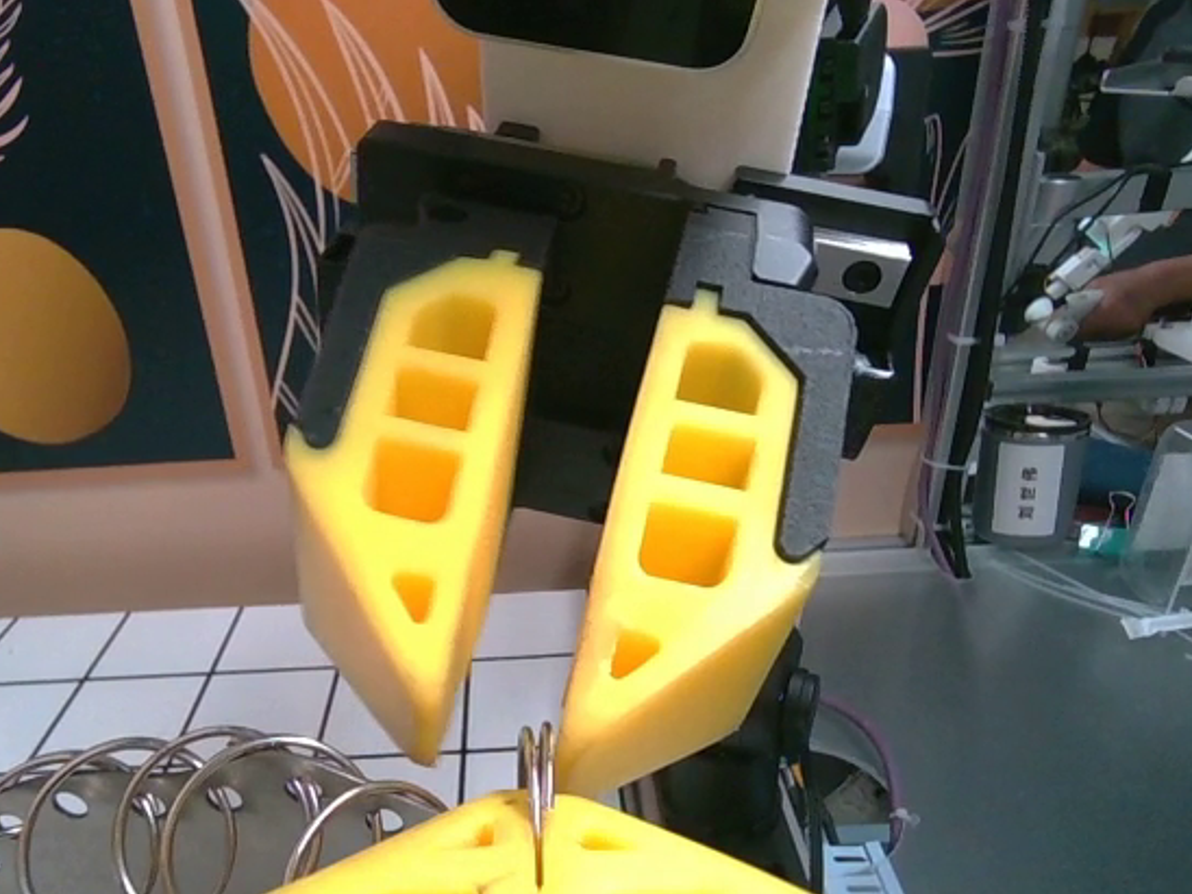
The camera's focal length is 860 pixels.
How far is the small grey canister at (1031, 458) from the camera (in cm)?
73.9
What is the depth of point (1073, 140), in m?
0.605
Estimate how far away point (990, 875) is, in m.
0.463
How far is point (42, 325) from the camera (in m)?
0.700
